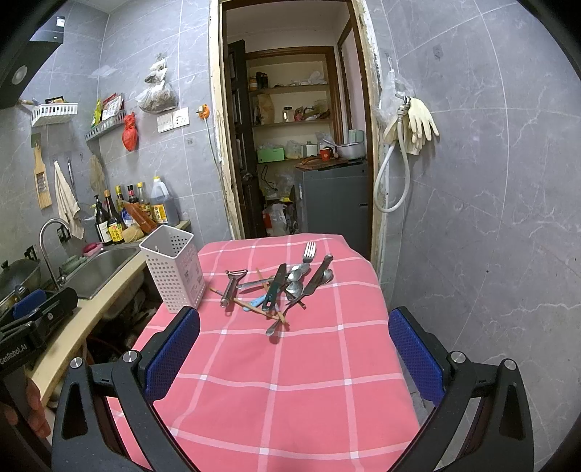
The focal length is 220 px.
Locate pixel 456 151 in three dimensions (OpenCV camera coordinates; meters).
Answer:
(0.526, -0.295, 0.523)

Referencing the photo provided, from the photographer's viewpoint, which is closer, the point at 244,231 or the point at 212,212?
the point at 212,212

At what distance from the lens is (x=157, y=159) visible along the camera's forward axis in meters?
0.891

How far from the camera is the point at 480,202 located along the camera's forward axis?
18.13 inches

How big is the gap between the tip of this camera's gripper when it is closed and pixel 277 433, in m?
0.197

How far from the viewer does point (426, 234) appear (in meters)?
0.805

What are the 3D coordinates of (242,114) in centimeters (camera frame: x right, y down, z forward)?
(-38.9, -102.8, 153.6)

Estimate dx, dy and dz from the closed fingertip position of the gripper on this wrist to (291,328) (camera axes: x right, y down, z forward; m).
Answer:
(-0.001, 0.107, 0.236)

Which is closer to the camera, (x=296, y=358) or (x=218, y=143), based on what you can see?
(x=296, y=358)

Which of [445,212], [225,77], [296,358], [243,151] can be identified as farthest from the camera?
[243,151]

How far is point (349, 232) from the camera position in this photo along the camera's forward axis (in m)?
1.476

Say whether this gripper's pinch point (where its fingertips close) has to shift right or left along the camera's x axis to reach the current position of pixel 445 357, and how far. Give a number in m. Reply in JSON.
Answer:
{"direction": "right", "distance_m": 0.056}

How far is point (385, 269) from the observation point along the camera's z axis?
1.156m

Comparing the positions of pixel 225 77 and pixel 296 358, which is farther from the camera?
pixel 225 77

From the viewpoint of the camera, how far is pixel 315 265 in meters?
0.533

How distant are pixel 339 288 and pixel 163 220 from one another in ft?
2.865

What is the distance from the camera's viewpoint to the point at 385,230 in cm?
105.5

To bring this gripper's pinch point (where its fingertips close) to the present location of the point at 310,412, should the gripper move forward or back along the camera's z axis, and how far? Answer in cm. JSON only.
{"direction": "forward", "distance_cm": 9.0}

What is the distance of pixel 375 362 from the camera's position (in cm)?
27.4

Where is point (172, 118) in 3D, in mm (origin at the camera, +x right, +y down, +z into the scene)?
(-550, -580, 808)

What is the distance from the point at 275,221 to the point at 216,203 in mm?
968

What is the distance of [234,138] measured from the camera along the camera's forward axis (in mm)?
1004

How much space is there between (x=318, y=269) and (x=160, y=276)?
0.343 metres

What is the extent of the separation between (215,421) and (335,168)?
52.68 inches

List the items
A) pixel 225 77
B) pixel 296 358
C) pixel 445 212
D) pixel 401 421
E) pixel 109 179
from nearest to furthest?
1. pixel 401 421
2. pixel 296 358
3. pixel 445 212
4. pixel 225 77
5. pixel 109 179

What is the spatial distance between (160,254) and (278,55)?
224.4 centimetres

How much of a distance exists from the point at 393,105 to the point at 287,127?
155.3 centimetres
